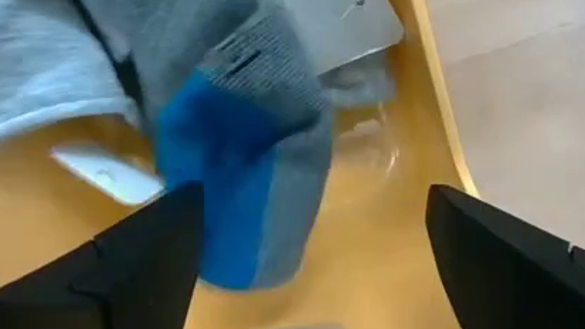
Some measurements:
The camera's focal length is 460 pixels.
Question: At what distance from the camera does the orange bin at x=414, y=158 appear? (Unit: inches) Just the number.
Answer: 6.8

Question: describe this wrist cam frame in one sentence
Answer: A blurry view from above into a yellow-orange drawer or box holding grey and blue fabric items that look like socks, a small white object and a flat grey item, with two dark gripper fingers in the foreground.

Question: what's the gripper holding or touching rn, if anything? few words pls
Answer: nothing visible, fingers are open

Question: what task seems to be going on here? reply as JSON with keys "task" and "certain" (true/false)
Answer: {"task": "reaching into a drawer or box, possibly to pick up or put down a fabric item", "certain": false}

